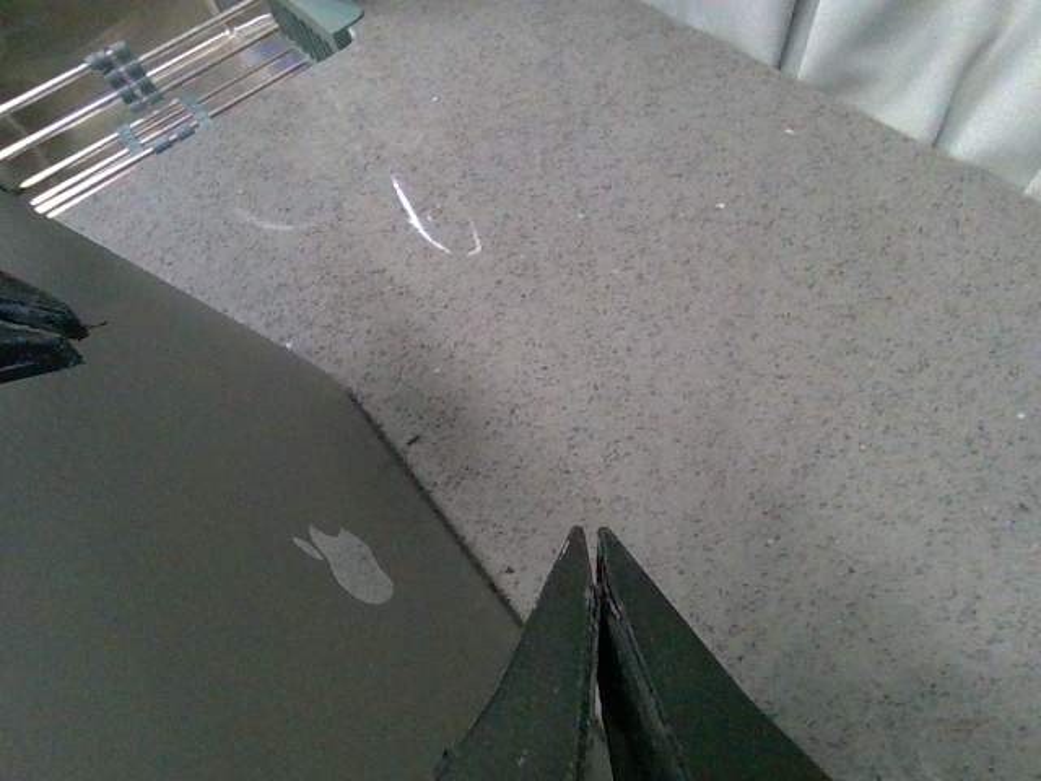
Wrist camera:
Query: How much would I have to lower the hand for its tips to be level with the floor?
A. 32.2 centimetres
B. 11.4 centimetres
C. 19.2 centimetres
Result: C.
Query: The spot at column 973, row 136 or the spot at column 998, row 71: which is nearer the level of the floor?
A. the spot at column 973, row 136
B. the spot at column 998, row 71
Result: A.
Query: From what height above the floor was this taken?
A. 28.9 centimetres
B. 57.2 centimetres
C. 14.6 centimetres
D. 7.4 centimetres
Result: A.
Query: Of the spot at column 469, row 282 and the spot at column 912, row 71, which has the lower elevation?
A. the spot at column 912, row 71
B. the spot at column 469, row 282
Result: B.
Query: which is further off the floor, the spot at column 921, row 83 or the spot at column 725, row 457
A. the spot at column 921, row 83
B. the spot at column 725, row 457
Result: A.
